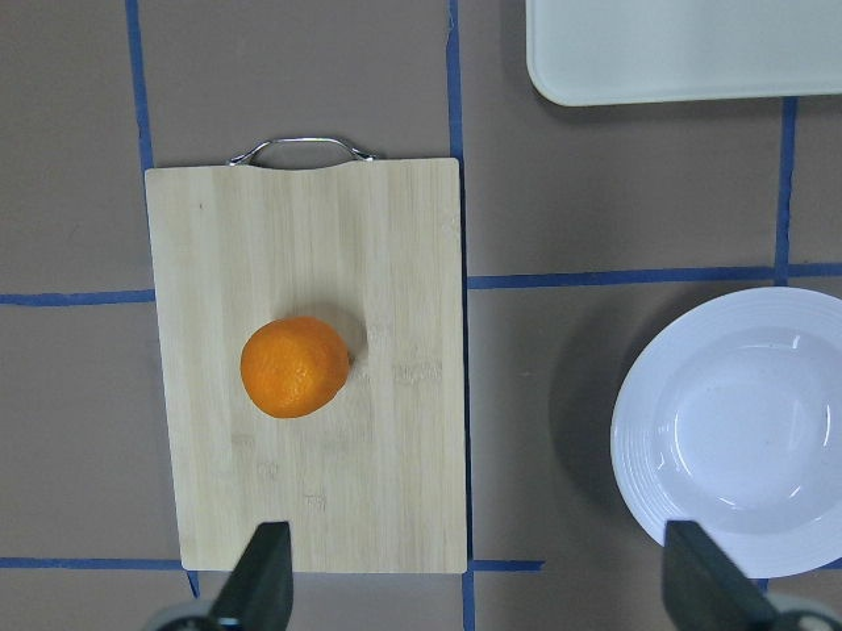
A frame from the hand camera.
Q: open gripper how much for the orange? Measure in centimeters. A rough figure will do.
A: 8
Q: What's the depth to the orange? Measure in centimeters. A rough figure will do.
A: 42
